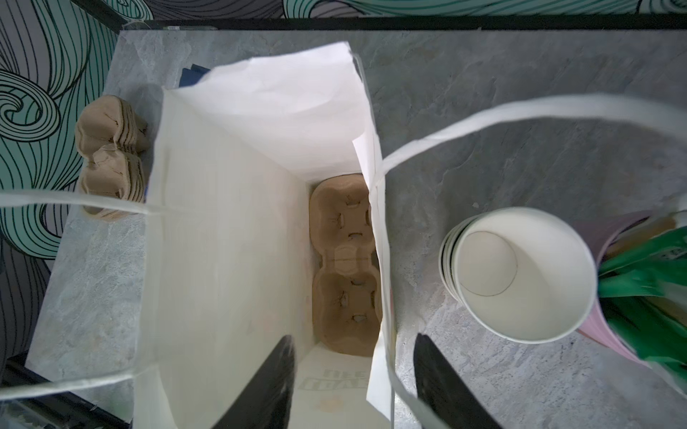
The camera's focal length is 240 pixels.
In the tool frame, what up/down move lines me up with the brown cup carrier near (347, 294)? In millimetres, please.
Down by 158mm
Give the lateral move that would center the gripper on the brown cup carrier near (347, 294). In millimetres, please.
Left by 5mm
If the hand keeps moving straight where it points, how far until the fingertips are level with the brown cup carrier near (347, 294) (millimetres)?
Approximately 188mm
